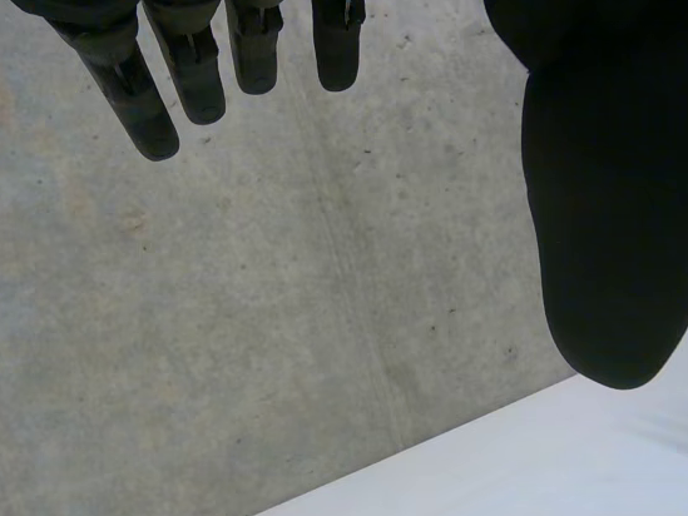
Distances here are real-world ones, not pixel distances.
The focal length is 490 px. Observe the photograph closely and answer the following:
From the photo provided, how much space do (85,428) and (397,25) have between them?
0.688m

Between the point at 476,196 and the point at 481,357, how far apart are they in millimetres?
247

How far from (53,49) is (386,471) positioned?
2.232 ft

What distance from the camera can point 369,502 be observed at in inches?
23.35

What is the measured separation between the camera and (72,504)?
23.11 inches

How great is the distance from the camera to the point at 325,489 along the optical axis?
651 mm

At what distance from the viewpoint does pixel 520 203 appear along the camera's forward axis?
77.2 cm

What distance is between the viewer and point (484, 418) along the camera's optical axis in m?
0.719

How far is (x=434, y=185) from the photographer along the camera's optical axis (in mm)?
732

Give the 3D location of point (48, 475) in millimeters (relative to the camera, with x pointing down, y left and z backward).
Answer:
(260, 353, -582)

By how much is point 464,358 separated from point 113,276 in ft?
1.633

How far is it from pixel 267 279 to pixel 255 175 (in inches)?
5.50

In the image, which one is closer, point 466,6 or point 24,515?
point 24,515

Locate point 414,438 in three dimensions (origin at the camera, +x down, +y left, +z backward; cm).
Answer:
(26.4, -10.2, -70.2)

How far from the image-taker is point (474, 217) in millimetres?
747

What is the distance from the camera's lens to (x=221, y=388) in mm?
638

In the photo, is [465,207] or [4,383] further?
[465,207]

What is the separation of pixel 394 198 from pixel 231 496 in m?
0.463

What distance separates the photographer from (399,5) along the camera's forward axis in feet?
2.396

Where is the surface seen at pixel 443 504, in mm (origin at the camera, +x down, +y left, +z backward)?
(285, -115, -553)
